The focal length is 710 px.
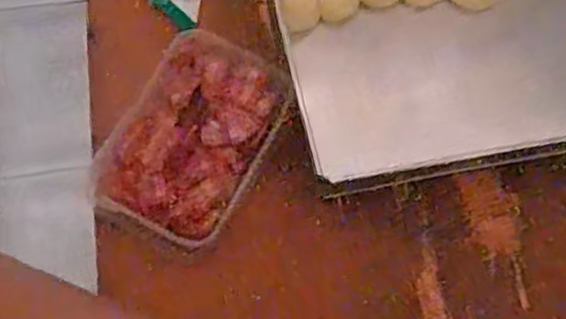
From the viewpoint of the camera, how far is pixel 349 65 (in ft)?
2.20

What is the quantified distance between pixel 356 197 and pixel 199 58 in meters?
0.18

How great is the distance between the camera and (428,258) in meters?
0.59

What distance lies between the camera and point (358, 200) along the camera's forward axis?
0.59m

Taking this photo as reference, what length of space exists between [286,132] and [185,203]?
4.04 inches

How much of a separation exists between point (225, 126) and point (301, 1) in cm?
15.9

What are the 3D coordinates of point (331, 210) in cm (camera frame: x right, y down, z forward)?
(4.0, 4.2, 58.9)

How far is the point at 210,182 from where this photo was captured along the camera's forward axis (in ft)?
1.91

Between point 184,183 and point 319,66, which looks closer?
point 184,183

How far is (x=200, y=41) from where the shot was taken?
629mm

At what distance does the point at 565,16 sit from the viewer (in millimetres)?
686

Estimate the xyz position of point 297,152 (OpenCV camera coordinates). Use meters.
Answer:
(0.012, -0.005, 0.587)

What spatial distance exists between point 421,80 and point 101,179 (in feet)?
1.01

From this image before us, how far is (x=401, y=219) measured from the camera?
1.931 feet

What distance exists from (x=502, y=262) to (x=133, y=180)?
31.7cm

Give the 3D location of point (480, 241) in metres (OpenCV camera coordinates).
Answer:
(0.168, 0.069, 0.609)

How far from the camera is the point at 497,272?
1.996ft

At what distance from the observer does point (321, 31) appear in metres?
0.68

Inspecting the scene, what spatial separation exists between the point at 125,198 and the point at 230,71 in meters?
0.14

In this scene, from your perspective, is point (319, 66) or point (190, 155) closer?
point (190, 155)
